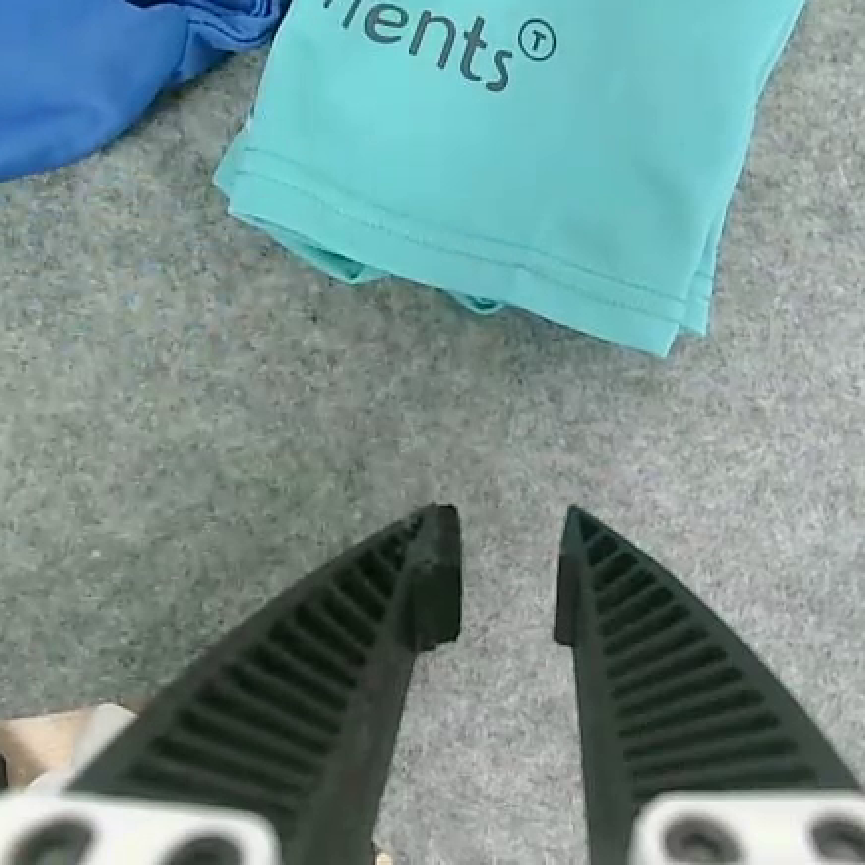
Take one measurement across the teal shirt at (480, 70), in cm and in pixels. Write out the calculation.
Physical size ≈ 13.4 cm
Edge pixels: (282, 24), (749, 134)
Apparent size = √((749 − 282)² + (134 − 24)²) = 480 px
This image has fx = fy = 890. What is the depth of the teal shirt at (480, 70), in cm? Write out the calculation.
Depth = focal length × physical size ÷ apparent size = 890 × 13.4 ÷ 480 = 24.8 cm
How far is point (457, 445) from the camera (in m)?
0.272
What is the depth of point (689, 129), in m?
0.260
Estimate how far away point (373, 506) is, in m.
0.265
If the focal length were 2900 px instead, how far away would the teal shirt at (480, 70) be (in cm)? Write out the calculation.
Depth = focal length × physical size ÷ apparent size = 2900 × 13.4 ÷ 480 = 81.0 cm
